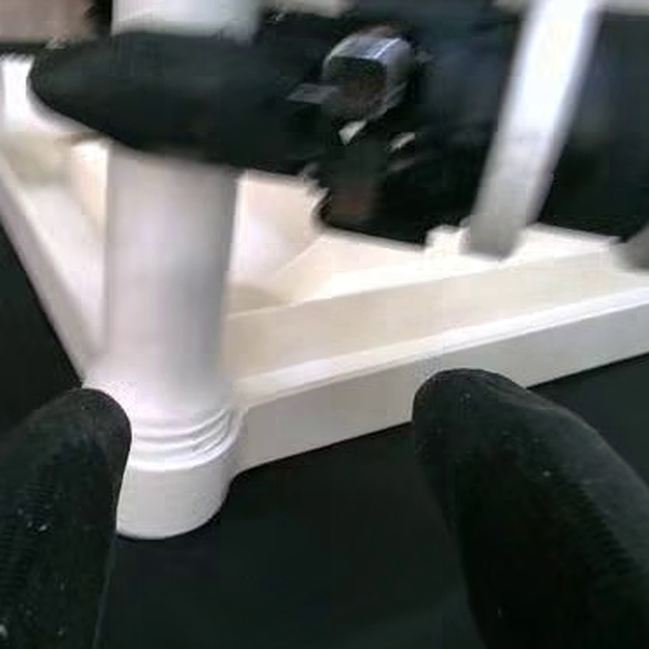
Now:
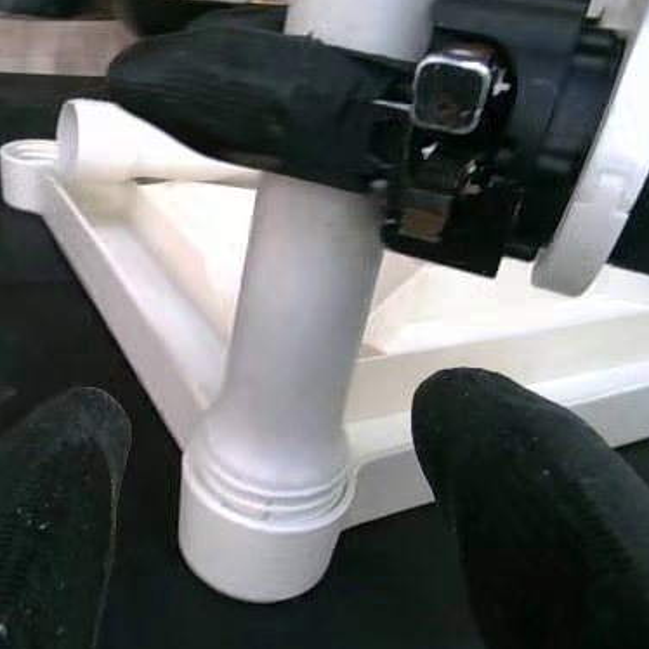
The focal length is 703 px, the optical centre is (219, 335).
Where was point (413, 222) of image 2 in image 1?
moved
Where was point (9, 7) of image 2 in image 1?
out of view
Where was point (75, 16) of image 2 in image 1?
out of view
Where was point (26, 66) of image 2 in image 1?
out of view
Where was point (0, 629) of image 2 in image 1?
on the gripper
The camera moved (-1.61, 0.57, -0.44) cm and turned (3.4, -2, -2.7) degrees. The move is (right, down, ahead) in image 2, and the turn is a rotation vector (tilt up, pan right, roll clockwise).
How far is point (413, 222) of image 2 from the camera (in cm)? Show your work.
In image 1: it moved, so can't triangulate
Estimated depth ~ 13.6 cm
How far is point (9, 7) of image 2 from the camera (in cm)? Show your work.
In image 1: out of view, so can't triangulate
Estimated depth ~ 98.8 cm
